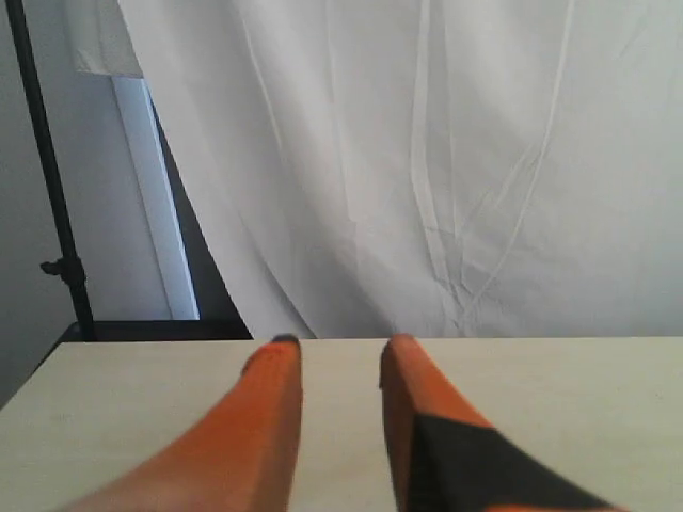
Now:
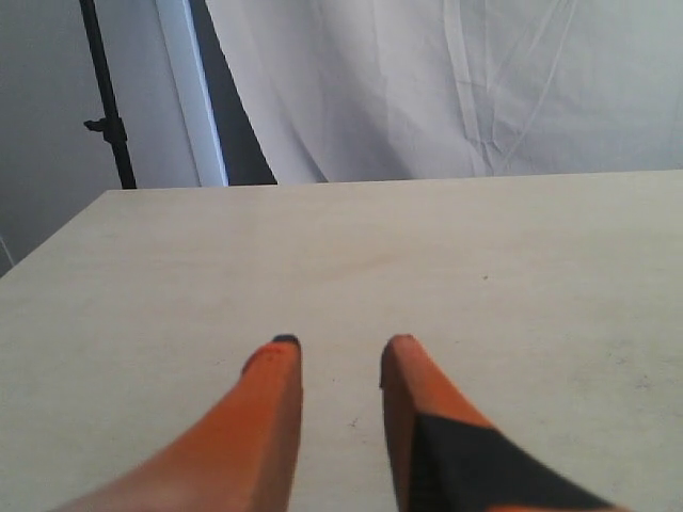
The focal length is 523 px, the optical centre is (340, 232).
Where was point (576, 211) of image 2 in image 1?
[546, 398]
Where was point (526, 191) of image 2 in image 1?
[496, 363]
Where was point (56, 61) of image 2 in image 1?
[16, 184]
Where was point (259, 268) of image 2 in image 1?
hidden
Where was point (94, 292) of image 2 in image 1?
out of view
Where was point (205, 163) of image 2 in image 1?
[171, 273]
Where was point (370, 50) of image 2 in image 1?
[339, 198]
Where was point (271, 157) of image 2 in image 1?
[238, 293]
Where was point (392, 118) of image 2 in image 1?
[361, 260]
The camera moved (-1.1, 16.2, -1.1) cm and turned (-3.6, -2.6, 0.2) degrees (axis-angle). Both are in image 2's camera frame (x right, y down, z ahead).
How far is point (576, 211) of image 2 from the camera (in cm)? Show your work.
Match in image 1: (546, 398)
Lens distortion: small
Without the rotation = (546, 398) rotated by (3.6, 2.6, -0.2) degrees = (570, 365)
Shift in y = 365 − 211 = 154 px
Pixels from centre = 365 − 232 = 133 px
Depth = (focal length × move down − pixels from centre × move ahead) ÷ shift = (523 × 16.2 − 133 × (-1.1)) ÷ 154 = (8472.6 − (-146.3)) ÷ 154 = 8618.9 ÷ 154 = 56.0 cm
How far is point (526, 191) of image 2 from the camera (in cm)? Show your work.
Match in image 1: (496, 363)
Lens distortion: small
Without the rotation = (496, 363) rotated by (3.6, 2.6, -0.2) degrees = (520, 330)
Shift in y = 330 − 191 = 139 px
Pixels from centre = 330 − 232 = 98 px
Depth = (focal length × move down − pixels from centre × move ahead) ÷ shift = (523 × 16.2 − 98 × (-1.1)) ÷ 139 = (8472.6 − (-107.8)) ÷ 139 = 8580.4 ÷ 139 = 61.7 cm
